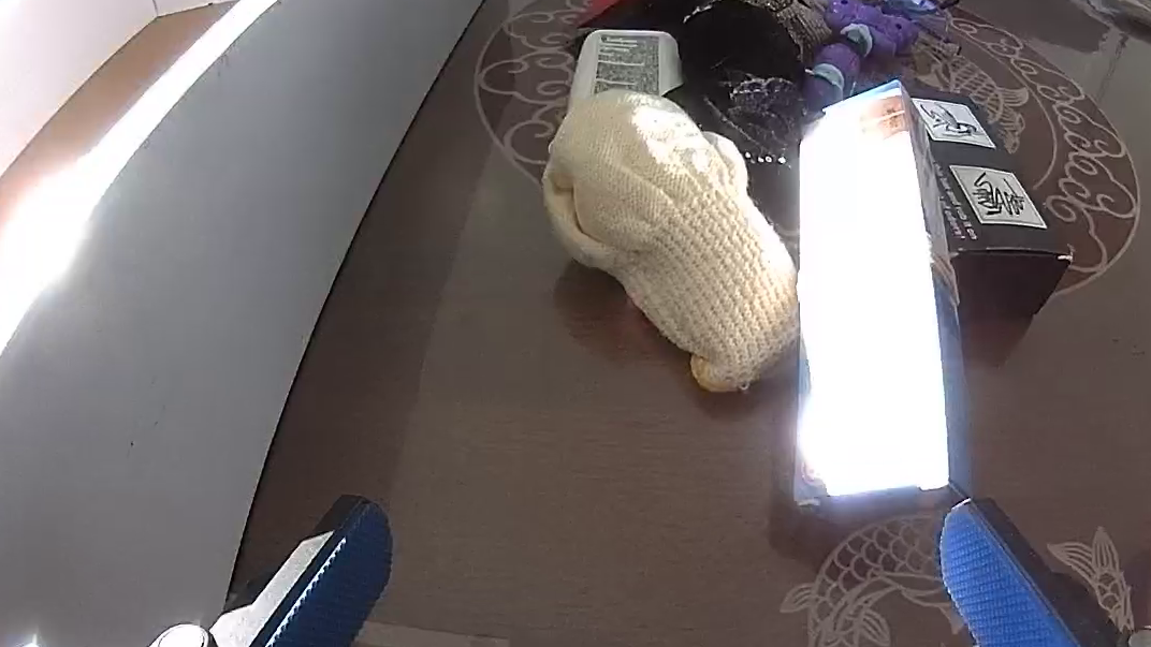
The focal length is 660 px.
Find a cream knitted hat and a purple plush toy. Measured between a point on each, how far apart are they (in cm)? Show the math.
Cream knitted hat: at (672, 231), depth ~ 18.7 cm
Purple plush toy: at (865, 38), depth ~ 31.2 cm
Difference in the image plane ~ 15.9 cm
Depth difference = 31.2 - 18.7 = 12.5 cm
Total distance = sqrt(difference in the image plane**2 + depth difference**2) = sqrt(15.9**2 + 12.5**2) = 20.2 cm
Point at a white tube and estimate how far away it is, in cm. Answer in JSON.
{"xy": [624, 67], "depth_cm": 27.9}
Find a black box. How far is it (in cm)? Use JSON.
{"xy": [994, 220], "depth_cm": 19.8}
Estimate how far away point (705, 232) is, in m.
0.187
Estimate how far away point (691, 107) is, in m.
0.228
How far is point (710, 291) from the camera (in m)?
0.186
